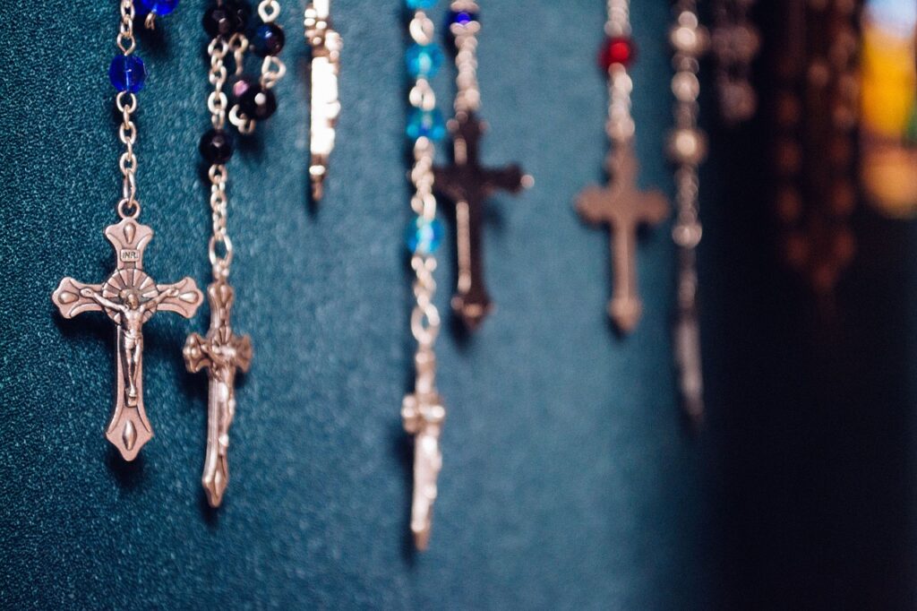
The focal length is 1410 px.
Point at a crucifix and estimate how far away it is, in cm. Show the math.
Position in the image: (128, 320)
Endpoints: (128, 218), (128, 460)
Size in the image = 460 − 218 = 242 px
Actual size ≈ 4.1 cm
Distance from the camera = focal length × actual size / size in the image = 1410 × 4.1 / 242 = 23.9 cm
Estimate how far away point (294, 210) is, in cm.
26.3
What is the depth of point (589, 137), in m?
0.307
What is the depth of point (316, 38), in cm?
25.7
